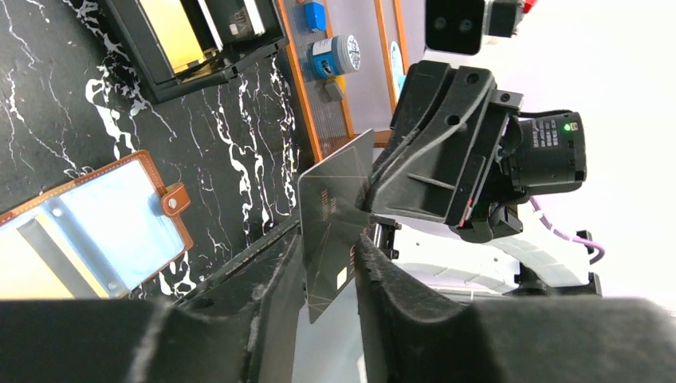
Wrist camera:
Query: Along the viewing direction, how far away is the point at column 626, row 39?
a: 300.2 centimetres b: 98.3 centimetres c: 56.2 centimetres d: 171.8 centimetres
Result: c
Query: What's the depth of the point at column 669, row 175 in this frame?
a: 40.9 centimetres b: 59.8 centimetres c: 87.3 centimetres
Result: b
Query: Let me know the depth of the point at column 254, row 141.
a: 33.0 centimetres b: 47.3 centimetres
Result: b
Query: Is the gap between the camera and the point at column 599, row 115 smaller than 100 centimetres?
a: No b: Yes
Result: b
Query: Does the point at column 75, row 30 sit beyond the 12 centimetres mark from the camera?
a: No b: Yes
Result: b
